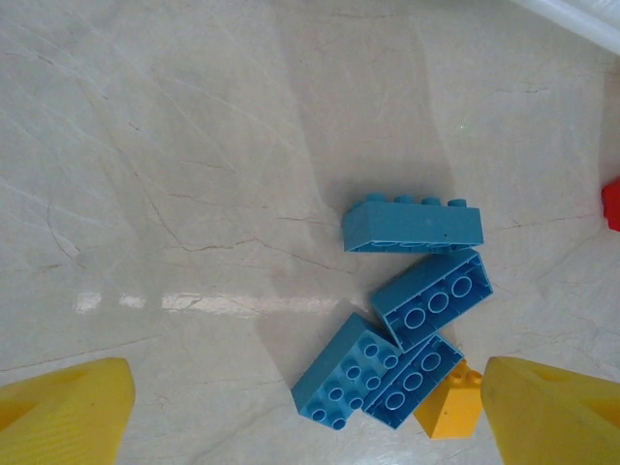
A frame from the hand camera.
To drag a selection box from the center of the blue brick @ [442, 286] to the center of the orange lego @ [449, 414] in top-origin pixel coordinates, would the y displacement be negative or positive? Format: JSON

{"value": "positive"}

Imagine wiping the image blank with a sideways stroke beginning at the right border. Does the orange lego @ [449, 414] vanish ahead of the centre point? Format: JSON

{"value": "yes"}

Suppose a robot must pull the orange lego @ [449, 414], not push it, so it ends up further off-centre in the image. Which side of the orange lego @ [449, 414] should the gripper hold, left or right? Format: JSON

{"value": "right"}

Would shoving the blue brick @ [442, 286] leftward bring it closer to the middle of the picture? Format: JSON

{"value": "yes"}

